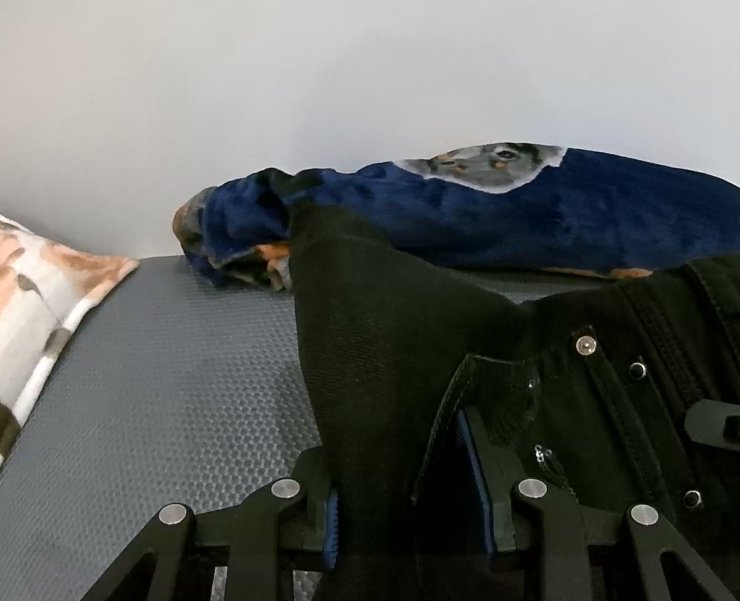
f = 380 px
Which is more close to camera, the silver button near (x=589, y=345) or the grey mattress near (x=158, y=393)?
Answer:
the silver button
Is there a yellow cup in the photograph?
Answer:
No, there is not.
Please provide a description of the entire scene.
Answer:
A black garment with metal studs and visible stitching is in the foreground, with the dark jaws of a gripper positioned around part of it. Behind it, a dark blue patterned fabric lies on a grey textured surface against a pale wall. The corner of a white cushion with orange and brown patterning is visible on the left.
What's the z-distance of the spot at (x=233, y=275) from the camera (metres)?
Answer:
0.308 m
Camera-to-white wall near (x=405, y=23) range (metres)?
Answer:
0.291 m
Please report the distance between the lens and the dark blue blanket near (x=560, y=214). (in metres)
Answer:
0.269 m
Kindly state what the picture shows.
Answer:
The picture shows a gripper at a black garment, with a rolled or folded blue fabric and a patterned cushion on a grey surface beside a pale wall.
